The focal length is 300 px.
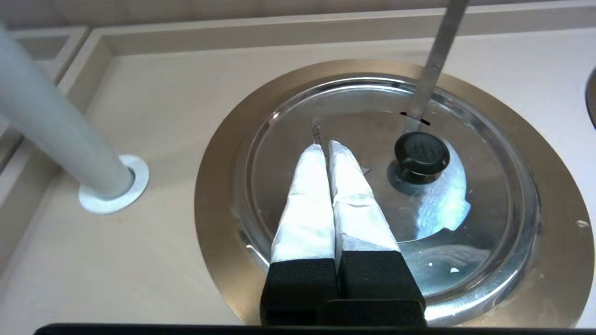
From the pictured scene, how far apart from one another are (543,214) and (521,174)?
0.123ft

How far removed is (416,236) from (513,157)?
122 mm

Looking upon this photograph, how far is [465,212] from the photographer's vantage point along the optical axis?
23.7cm

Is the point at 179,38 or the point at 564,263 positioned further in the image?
the point at 179,38

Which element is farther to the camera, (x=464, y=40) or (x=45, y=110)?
(x=464, y=40)

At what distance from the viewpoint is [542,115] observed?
11.71 inches

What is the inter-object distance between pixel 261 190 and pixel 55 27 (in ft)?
1.20

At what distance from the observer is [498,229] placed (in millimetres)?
228

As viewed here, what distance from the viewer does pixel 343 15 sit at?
14.56 inches

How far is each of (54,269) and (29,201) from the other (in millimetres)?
66

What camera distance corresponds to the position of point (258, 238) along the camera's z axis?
225 mm

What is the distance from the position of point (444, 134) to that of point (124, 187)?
28.9 cm

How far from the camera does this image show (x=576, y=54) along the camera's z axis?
0.34 metres

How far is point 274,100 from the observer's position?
1.019ft

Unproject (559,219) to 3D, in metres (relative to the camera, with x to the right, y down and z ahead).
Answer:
(0.198, 0.037, 0.228)

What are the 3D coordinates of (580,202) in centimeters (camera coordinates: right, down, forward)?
(22.0, 2.4, 23.4)

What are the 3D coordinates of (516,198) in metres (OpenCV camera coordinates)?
(0.175, 0.021, 0.241)

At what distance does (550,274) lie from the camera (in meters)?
0.21

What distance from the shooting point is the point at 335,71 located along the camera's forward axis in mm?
340

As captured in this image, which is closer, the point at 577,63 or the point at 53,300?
the point at 53,300

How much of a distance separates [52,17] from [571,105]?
1.956 feet
